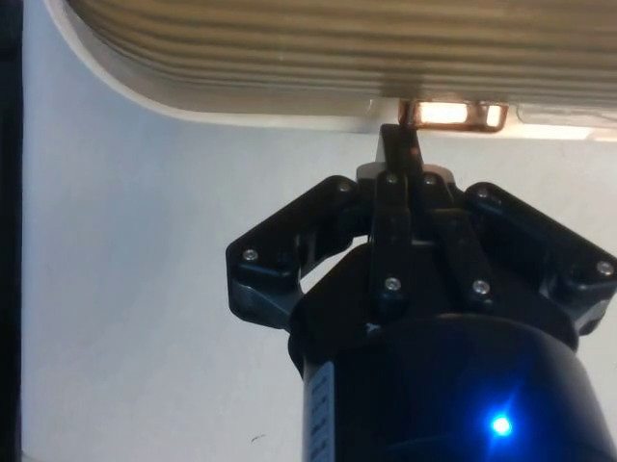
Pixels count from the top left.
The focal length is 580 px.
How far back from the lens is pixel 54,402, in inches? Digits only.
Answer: 21.8
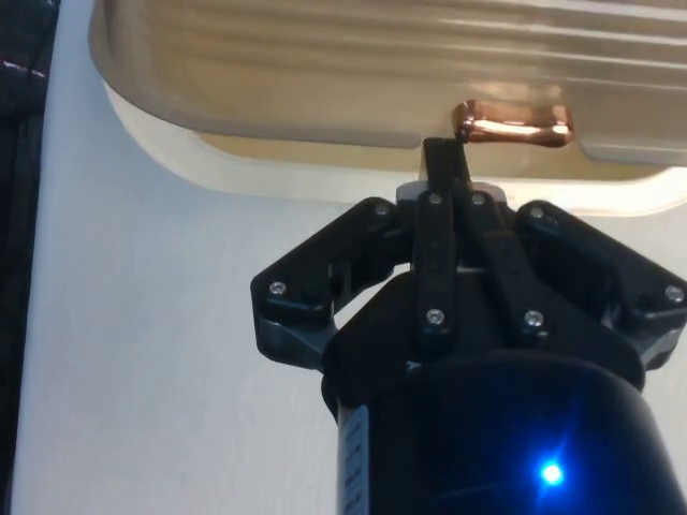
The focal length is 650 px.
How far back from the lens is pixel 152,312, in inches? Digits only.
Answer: 20.9
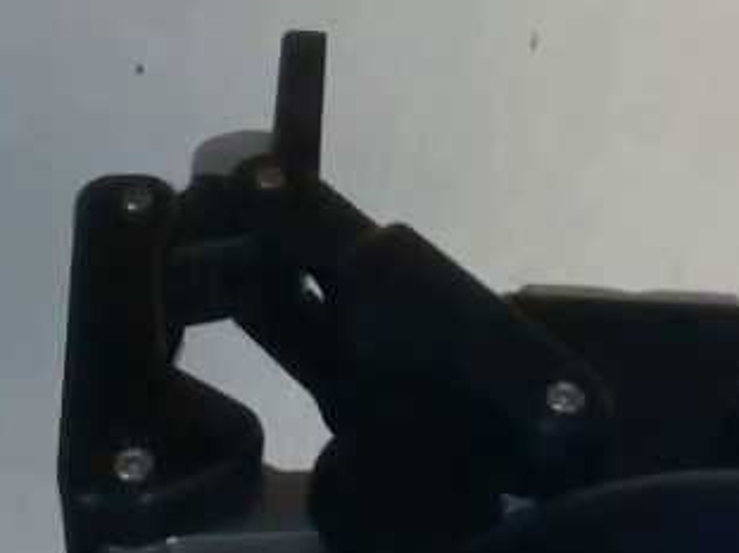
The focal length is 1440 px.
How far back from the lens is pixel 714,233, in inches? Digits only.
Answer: 18.1
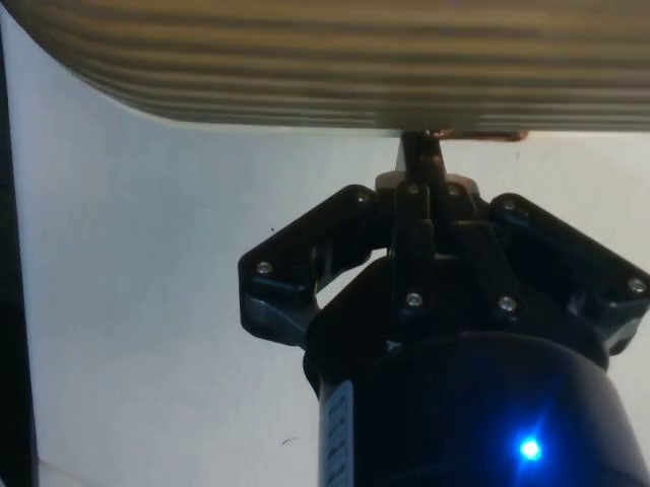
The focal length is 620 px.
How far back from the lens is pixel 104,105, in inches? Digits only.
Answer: 15.8
